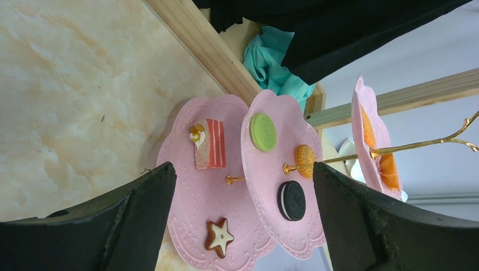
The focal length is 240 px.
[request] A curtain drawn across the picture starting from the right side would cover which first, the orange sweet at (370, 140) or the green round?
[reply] the orange sweet
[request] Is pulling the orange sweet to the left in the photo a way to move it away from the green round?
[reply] no
